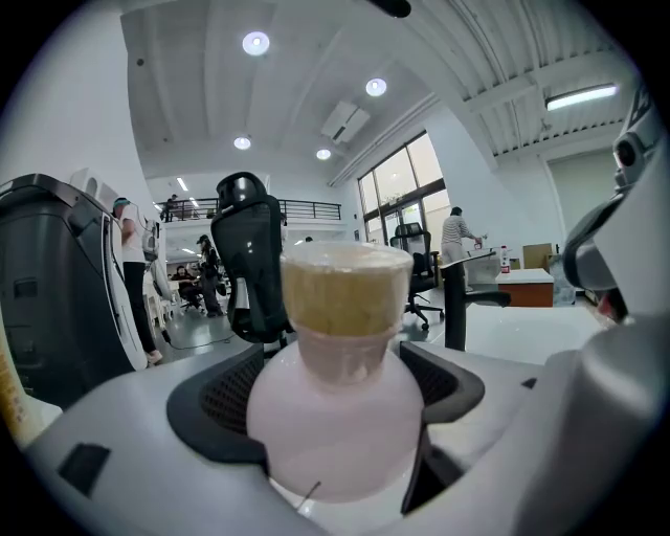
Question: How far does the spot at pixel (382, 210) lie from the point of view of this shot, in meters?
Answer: 5.35 metres.

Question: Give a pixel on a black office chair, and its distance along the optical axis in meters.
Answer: (251, 250), 0.72 metres

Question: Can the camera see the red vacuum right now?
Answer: No.

